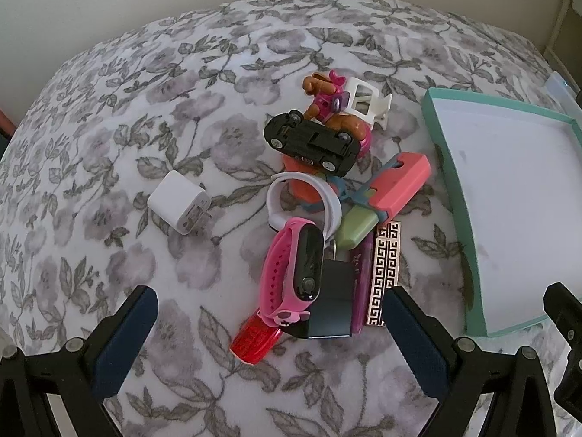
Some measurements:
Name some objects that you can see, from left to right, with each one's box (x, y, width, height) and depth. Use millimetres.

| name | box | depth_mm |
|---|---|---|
| white charger adapter | [147, 170, 64, 65] | 213 |
| red plastic cap | [230, 311, 53, 54] | 168 |
| pink wristwatch | [258, 217, 66, 110] | 136 |
| black toy car | [264, 110, 96, 67] | 191 |
| white plastic ring | [266, 172, 76, 72] | 196 |
| pink toy figure | [303, 70, 47, 53] | 198 |
| green plastic piece | [334, 205, 44, 45] | 181 |
| purple pen | [350, 231, 25, 103] | 182 |
| patterned rectangular stick | [366, 221, 35, 105] | 178 |
| red plastic cap | [368, 152, 63, 67] | 177 |

